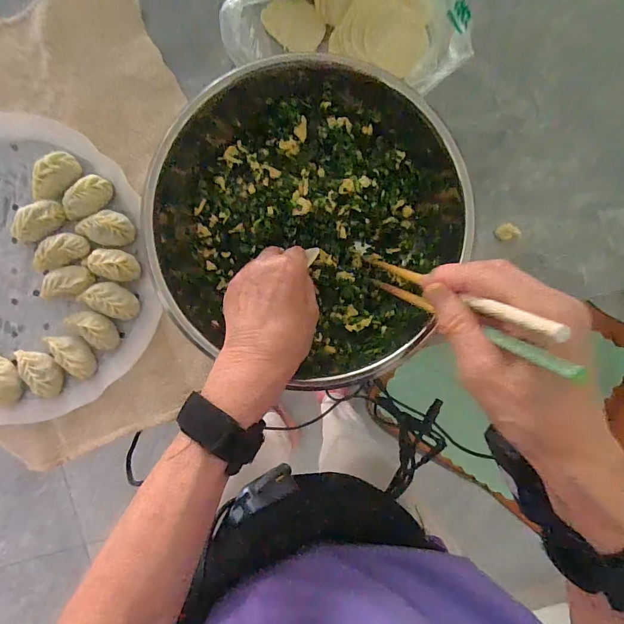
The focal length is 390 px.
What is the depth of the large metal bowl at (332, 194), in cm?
34.1
